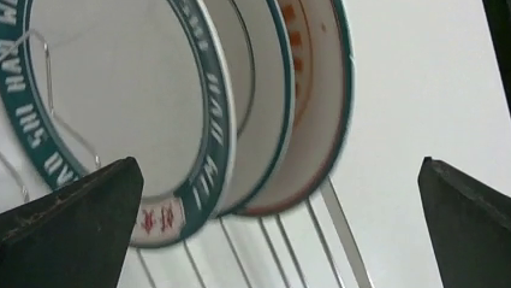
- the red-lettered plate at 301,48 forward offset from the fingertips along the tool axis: 2.9 in
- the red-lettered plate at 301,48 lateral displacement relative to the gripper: right 0.3 in
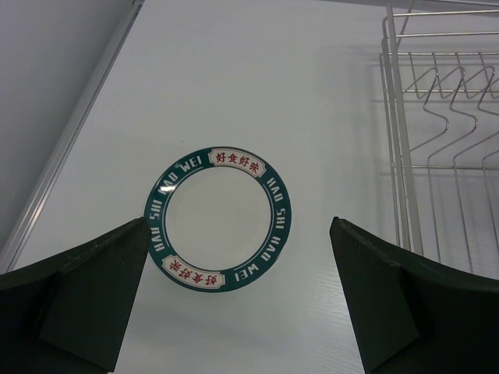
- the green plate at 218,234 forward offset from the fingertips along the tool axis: 4.6 in
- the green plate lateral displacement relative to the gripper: left 1.3 in
